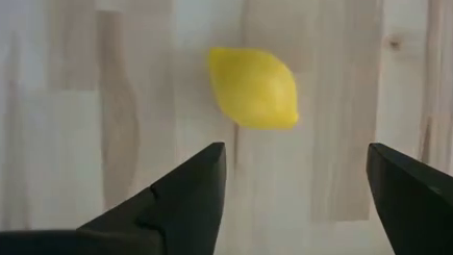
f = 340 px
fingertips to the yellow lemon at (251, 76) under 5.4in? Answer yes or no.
yes
